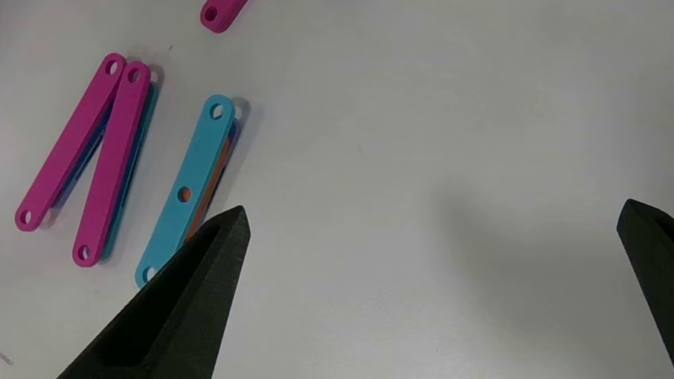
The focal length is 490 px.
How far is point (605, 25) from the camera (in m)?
0.225
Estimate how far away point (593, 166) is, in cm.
21.9
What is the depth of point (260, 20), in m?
0.284
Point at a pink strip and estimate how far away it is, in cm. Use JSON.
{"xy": [136, 78], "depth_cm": 29.9}
